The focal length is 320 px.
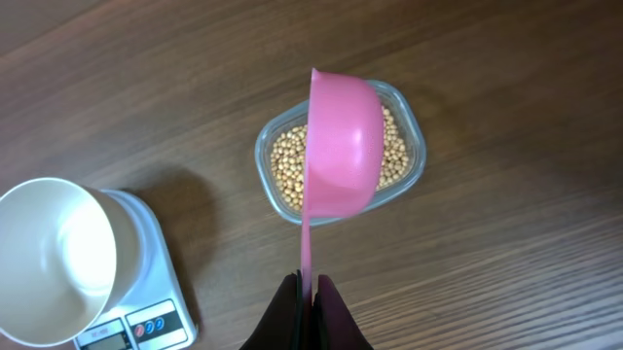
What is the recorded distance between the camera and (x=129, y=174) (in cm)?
42.2

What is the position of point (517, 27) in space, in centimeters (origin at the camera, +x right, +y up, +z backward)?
(24.1, 17.0, -36.1)

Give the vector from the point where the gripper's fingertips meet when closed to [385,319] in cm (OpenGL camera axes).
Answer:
(8.8, -12.9, -26.0)

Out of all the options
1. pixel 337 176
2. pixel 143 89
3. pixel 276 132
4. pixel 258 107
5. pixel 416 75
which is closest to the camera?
pixel 337 176

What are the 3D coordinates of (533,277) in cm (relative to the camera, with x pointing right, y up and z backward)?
(24.2, -11.1, -33.5)

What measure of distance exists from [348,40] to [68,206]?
0.387m

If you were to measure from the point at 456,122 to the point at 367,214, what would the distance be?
0.147 meters

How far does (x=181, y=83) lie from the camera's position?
16.62 inches

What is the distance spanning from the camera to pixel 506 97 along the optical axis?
35.5 centimetres

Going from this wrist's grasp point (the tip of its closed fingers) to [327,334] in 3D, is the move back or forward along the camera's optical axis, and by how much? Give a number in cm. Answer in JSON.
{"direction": "back", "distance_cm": 3.4}

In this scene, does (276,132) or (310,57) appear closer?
(276,132)

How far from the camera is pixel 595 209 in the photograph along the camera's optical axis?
13.07 inches

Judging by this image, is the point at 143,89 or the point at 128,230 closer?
the point at 128,230

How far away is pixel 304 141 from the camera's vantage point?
0.332m

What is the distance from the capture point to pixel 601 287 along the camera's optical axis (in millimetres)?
325

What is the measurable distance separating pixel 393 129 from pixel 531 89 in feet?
0.563

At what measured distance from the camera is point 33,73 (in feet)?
1.518

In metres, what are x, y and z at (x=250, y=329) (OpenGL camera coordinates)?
(-0.069, -0.186, -0.378)

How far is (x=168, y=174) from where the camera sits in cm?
41.3

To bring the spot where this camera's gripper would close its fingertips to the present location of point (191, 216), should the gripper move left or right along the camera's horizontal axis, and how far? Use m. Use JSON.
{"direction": "left", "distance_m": 0.149}

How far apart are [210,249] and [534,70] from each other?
1.430ft

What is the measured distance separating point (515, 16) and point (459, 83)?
0.330 feet

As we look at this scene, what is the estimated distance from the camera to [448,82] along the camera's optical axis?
36.7 centimetres

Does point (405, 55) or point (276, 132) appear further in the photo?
point (405, 55)

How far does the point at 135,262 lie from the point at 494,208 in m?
0.402

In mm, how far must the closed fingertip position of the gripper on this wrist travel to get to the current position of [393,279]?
293

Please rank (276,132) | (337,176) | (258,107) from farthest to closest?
(258,107) > (276,132) > (337,176)
